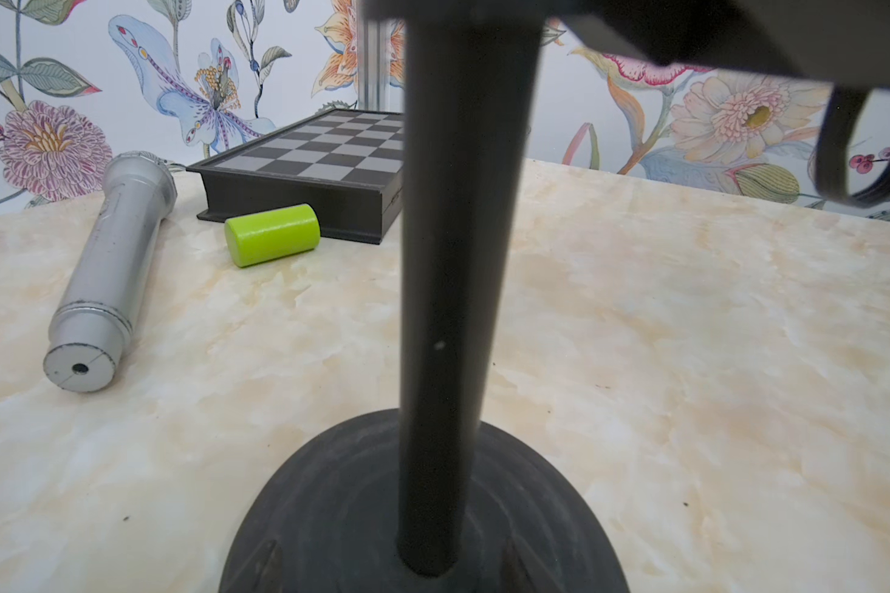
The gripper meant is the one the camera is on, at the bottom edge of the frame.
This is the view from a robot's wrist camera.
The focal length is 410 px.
What's the planar correction from the current tool axis to the green cylinder? Report lengths in inches.
left 3.1 in, then up 0.8 in
If I'm the end effector, what's the offset to the microphone from my fingertips? Report lengths in inches.
left 6.1 in, then up 1.0 in, then forward 6.2 in
Please tell me how far I should go up or down in the end effector's frame to center on the chessboard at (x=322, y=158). Report lengths in inches.
up 2.1 in
Left or right: which way must the jaws travel to line up with the chessboard?
left
